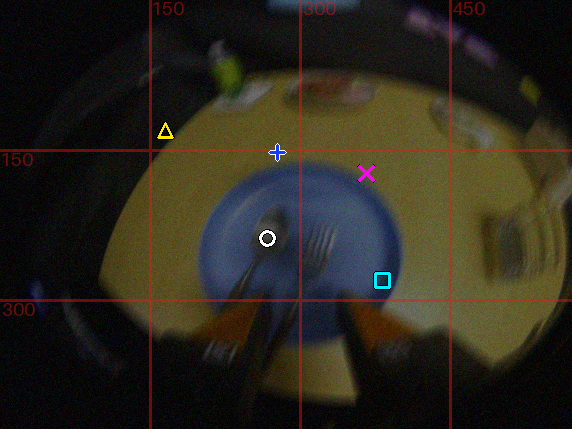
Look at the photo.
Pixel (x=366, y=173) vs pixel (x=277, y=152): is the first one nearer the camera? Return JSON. {"result": true}
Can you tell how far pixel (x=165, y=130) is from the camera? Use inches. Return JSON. {"result_in": 25.2}
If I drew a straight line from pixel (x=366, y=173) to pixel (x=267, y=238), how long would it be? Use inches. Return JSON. {"result_in": 6.1}
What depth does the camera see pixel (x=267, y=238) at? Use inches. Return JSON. {"result_in": 8.1}
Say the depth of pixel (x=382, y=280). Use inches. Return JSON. {"result_in": 6.1}
